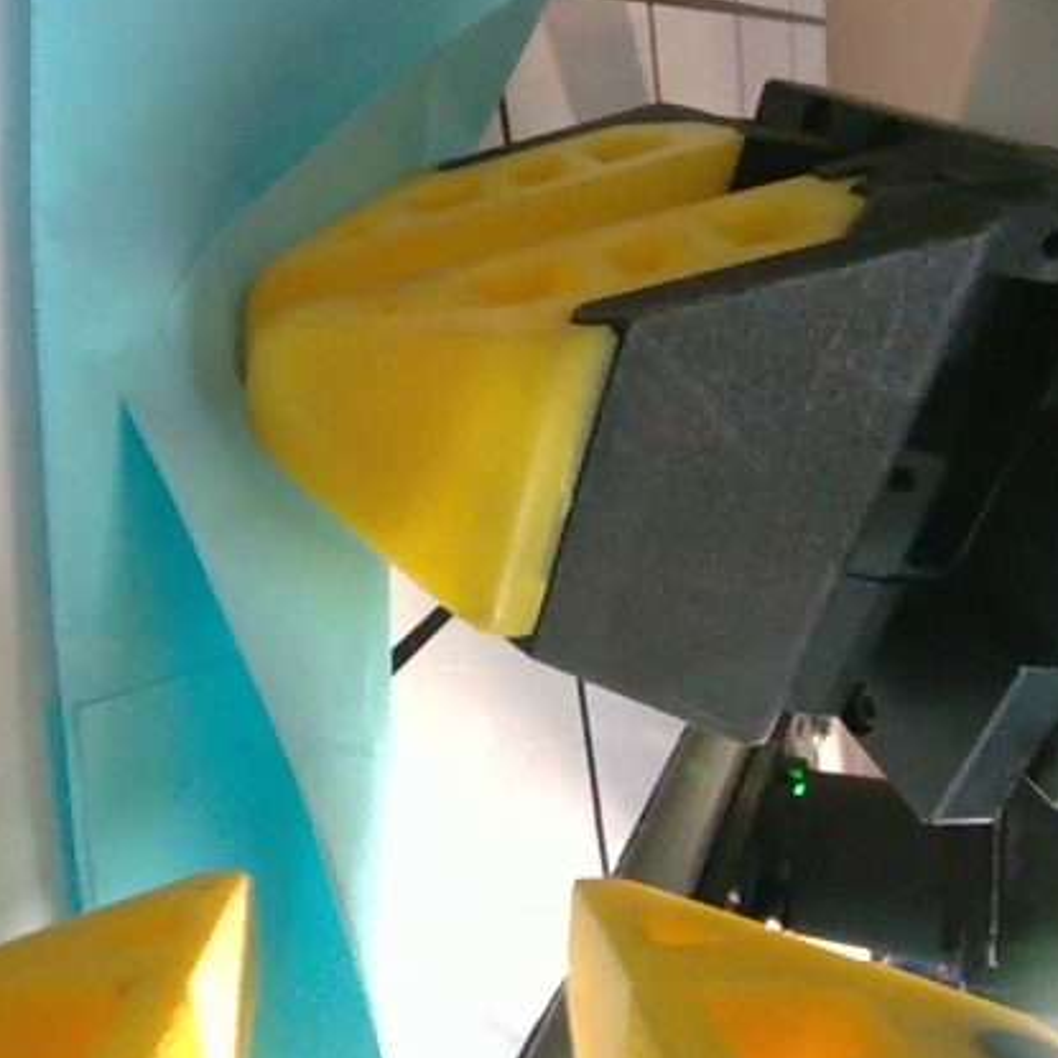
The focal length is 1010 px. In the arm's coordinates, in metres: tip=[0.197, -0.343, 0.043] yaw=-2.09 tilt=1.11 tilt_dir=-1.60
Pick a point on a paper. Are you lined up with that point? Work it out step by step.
Paper: pixel (220, 610)
Where the gripper would land if it went straight down: (134, 866)
Offset right in the image ≈ 0.013 m
Offset up in the image ≈ 0.027 m
Image right, in the arm's axes = (cos(yaw), sin(yaw)) = (cos(-2.09), sin(-2.09)) = (-0.496, -0.868)
Image up, in the arm's axes = (-sin(yaw), cos(yaw)) = (0.868, -0.496)
Move = offset right × image right + offset up × image up = 0.013 × (-0.496, -0.868) + 0.027 × (0.868, -0.496) = (0.017, -0.025) m
Goal = tip + move = (0.197, -0.343) + (0.017, -0.025) = (0.214, -0.368) m
Length of the move = √(0.017² + (-0.025)²) = 0.030 m
Lined up (within 0.02 m)? 0.030 ≥ 0.02, so no
